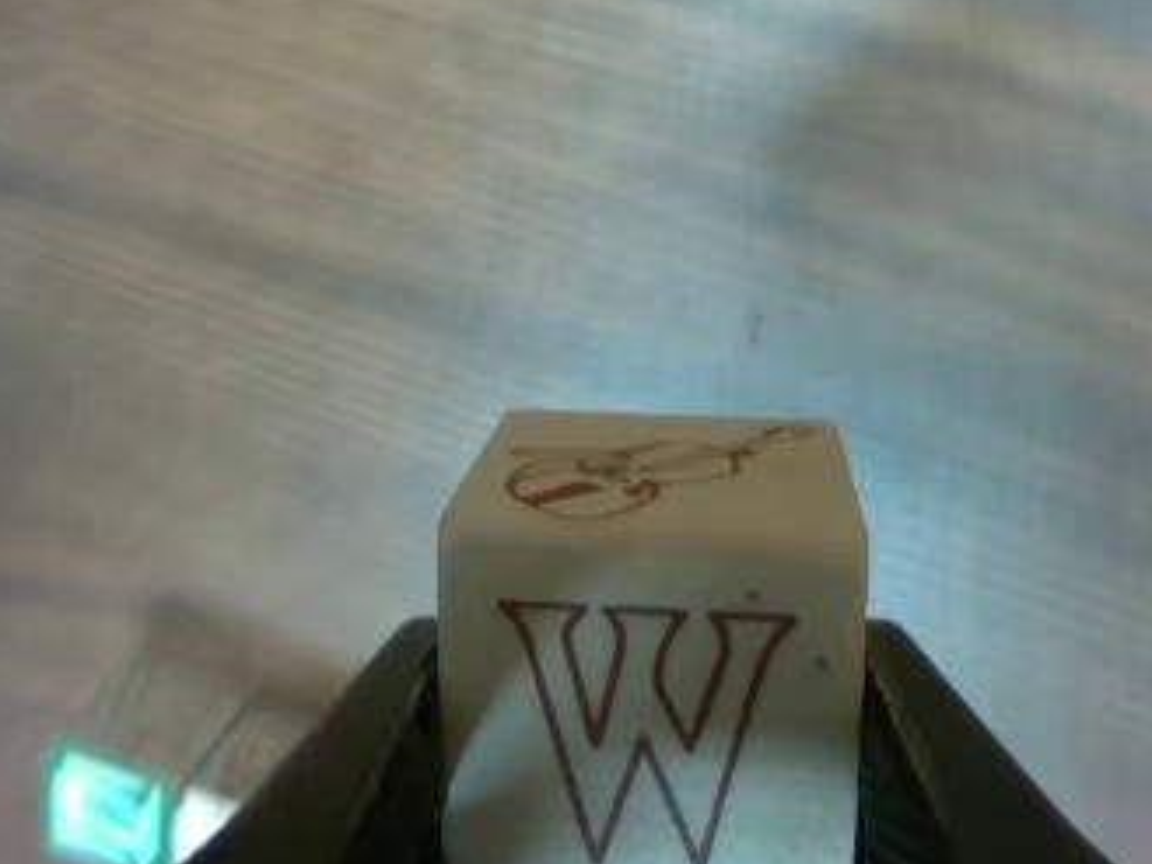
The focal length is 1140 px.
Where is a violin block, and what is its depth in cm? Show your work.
Pixel: (649, 547)
Opposite edges: (438, 646), (861, 663)
Span in the image = sqrt((861 - 438)^2 + (663 - 646)^2) = 423 px
Actual span: about 3.1 cm
Distance = focal length * actual span / span in the image = 1140 * 3.1 / 423 = 8.4 cm
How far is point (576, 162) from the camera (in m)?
0.190
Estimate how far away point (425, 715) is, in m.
0.079
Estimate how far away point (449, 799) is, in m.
0.084
